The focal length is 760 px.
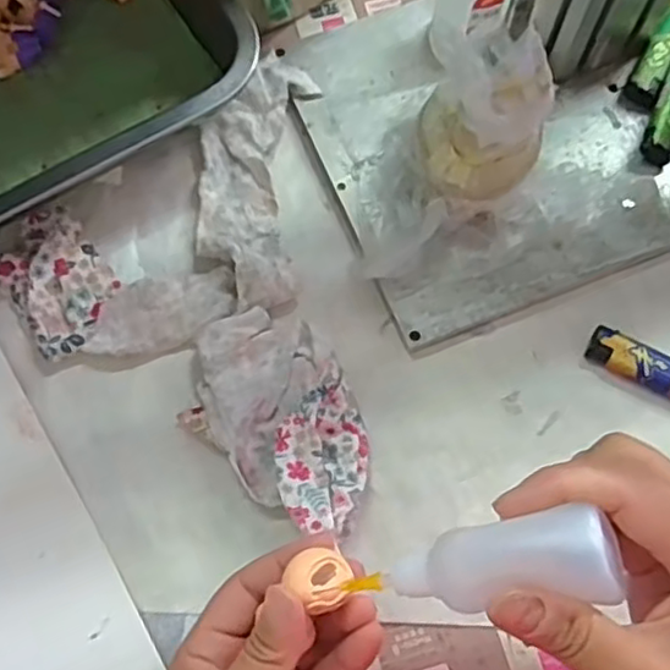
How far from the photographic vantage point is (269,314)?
0.405m

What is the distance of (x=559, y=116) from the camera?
44.8 cm

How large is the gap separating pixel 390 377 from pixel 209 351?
9.6cm

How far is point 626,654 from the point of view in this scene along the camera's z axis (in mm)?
236

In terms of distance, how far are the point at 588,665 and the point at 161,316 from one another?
261 mm

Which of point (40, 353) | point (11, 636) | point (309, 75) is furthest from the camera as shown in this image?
point (309, 75)

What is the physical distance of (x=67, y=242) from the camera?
406mm

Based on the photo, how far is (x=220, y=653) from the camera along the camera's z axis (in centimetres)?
31.0

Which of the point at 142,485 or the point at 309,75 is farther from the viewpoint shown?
the point at 309,75

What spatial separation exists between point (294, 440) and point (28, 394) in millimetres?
139

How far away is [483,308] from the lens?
404 millimetres

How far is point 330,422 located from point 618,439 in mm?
151

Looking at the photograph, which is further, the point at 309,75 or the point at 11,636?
the point at 309,75

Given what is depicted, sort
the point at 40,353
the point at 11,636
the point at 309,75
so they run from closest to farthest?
1. the point at 11,636
2. the point at 40,353
3. the point at 309,75

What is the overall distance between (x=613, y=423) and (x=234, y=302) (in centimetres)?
20.7

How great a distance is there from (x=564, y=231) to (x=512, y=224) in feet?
0.093

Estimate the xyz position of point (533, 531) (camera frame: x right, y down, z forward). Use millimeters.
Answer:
(66, 66, 248)

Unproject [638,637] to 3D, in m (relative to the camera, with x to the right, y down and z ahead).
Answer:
(0.100, 0.100, 0.242)

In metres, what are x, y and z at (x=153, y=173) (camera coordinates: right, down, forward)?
(-0.103, -0.091, 0.439)

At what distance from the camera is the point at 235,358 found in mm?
390

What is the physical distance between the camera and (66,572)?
359mm

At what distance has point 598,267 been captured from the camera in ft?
1.358

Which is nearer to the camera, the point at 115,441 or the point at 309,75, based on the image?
the point at 115,441
